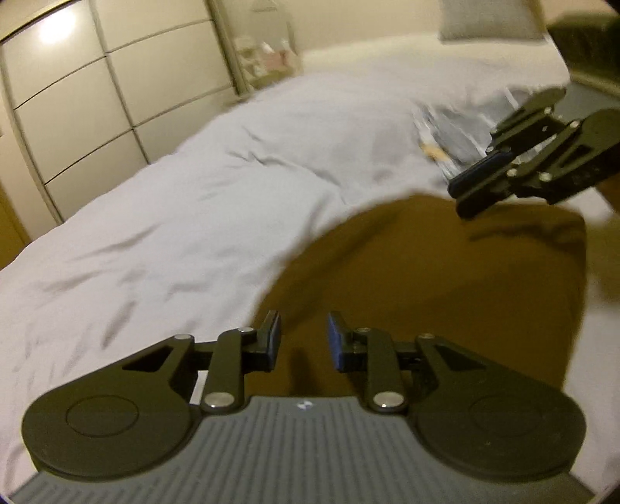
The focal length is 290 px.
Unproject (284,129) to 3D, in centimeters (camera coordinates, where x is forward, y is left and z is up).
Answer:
(63.8, 4.8, 28.1)

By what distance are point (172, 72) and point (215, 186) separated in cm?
190.8

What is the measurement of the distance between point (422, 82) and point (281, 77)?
4.746 feet

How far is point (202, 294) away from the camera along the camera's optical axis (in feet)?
1.06

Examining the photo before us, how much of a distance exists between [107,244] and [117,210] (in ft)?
0.78

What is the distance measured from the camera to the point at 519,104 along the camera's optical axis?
388 millimetres

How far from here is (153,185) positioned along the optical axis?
29.85 inches

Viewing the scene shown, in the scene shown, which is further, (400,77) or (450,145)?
(400,77)

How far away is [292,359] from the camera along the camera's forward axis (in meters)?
0.17

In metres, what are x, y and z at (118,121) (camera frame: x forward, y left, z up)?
(1.662, 1.369, 0.943)

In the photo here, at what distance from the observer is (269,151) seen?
2.046 feet

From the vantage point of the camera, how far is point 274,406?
61mm

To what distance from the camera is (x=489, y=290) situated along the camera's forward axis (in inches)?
6.59

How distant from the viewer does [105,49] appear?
1.35 metres

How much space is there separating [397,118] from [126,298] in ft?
1.81

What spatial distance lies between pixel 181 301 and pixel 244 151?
0.49m

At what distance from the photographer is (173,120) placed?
1.94 metres

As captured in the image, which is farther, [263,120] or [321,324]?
[263,120]

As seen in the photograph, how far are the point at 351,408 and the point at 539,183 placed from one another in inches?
6.74

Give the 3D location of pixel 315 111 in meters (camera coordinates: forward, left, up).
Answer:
(0.618, -0.025, 0.320)

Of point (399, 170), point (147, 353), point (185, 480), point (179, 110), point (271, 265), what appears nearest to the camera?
point (185, 480)

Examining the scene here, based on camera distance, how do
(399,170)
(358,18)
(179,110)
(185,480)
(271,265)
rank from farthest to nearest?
(179,110), (358,18), (399,170), (271,265), (185,480)
